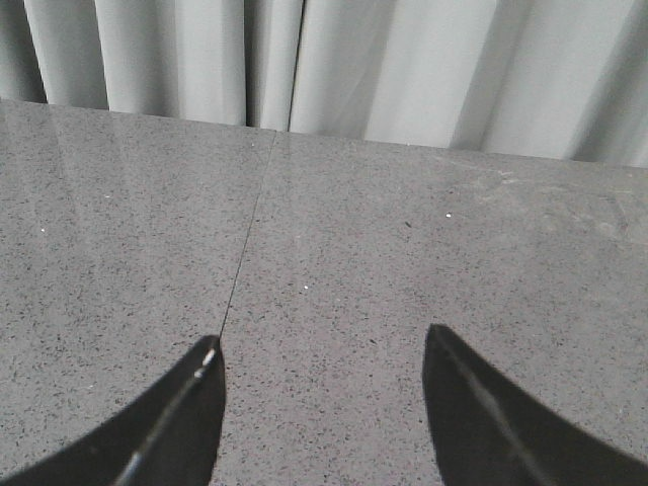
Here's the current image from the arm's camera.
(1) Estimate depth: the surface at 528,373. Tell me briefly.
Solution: Looks like 40.1 cm.
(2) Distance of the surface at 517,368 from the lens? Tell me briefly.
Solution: Its depth is about 40.4 cm.
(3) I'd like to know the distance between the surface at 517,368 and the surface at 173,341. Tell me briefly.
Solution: It comes to 27.4 cm.
